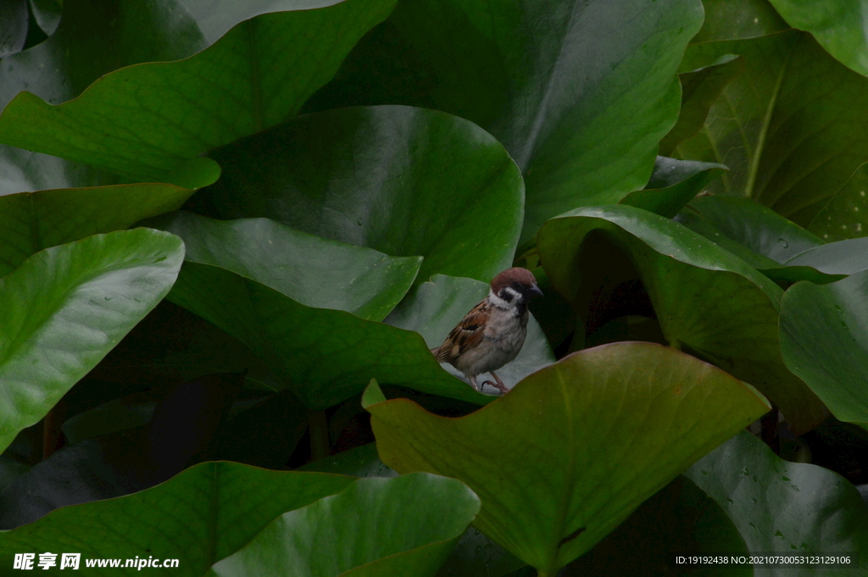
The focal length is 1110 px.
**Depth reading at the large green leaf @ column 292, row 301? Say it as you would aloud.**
Eighty-two centimetres.

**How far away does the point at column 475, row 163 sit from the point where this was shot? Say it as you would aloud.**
Ninety-nine centimetres.

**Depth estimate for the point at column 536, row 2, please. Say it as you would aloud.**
One hundred eight centimetres.

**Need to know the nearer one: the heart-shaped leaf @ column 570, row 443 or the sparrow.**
The heart-shaped leaf.

